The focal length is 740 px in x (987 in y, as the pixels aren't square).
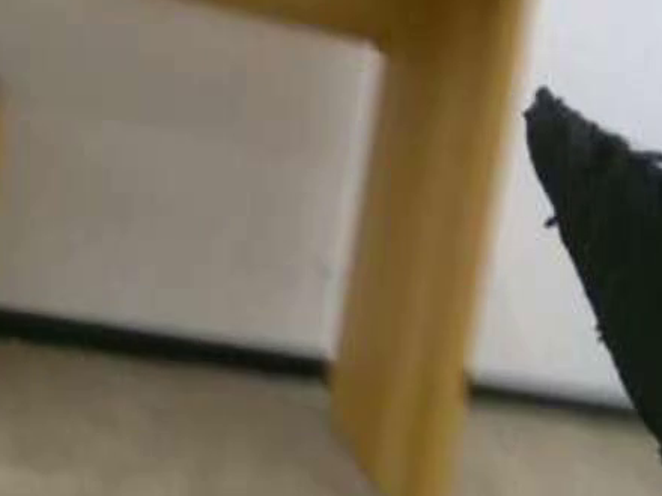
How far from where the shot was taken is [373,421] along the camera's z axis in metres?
1.352

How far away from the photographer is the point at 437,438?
1.199 metres

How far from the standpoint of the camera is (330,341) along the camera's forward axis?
1611mm

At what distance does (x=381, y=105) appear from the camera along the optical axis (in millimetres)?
1420

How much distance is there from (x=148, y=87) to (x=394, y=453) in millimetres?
664

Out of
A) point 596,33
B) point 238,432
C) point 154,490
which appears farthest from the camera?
point 596,33

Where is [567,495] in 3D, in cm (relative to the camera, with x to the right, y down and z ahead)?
(41.7, 33.2, 150.7)

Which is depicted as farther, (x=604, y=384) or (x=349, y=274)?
(x=604, y=384)

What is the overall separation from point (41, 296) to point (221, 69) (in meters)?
0.489

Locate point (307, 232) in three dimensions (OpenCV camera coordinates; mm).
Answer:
(-53, -26, 1554)

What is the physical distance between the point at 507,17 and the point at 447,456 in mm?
501

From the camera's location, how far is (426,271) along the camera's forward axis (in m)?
1.253

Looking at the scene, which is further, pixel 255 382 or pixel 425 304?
pixel 255 382

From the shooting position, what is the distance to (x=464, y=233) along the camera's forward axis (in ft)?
3.832

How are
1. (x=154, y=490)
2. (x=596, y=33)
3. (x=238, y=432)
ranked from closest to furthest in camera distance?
1. (x=154, y=490)
2. (x=238, y=432)
3. (x=596, y=33)

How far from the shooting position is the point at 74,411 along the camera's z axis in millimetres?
1207

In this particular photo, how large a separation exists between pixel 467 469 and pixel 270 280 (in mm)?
450

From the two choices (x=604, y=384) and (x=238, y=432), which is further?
(x=604, y=384)

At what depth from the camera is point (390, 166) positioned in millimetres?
1378

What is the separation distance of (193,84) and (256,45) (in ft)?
0.463

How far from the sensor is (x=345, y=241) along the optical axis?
1588mm

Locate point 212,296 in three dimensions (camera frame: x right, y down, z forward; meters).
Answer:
(-0.242, 0.075, 1.501)

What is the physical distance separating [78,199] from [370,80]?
0.624 m
